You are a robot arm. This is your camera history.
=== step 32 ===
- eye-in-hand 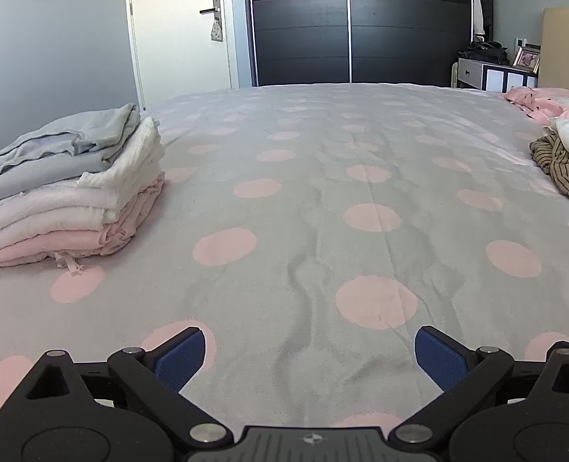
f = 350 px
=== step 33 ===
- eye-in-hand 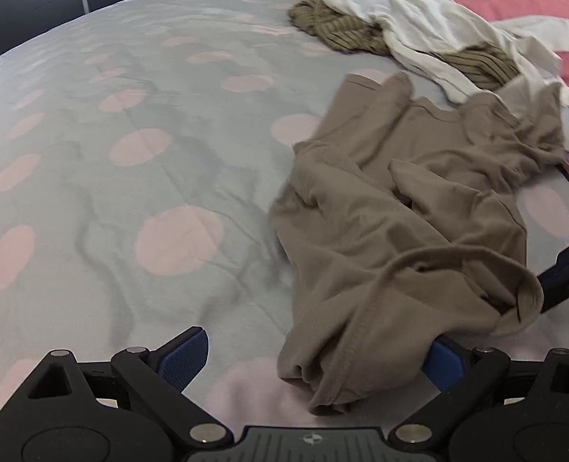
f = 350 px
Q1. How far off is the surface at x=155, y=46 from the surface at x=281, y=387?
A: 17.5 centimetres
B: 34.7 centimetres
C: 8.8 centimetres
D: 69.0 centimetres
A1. D

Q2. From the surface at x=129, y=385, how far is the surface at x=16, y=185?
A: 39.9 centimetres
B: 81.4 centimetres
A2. A

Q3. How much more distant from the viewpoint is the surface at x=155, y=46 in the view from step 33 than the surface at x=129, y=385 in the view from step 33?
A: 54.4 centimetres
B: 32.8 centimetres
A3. A

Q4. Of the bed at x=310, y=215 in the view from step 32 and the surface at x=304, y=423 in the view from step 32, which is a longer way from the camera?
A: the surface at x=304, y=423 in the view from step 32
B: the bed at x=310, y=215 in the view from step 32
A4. B

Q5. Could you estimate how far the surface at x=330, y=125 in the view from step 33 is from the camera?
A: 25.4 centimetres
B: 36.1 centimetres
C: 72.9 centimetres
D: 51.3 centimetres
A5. B

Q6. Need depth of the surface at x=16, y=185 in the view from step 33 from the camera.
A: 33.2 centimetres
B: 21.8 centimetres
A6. A

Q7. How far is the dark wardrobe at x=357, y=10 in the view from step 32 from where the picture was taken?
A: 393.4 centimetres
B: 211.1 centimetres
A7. B

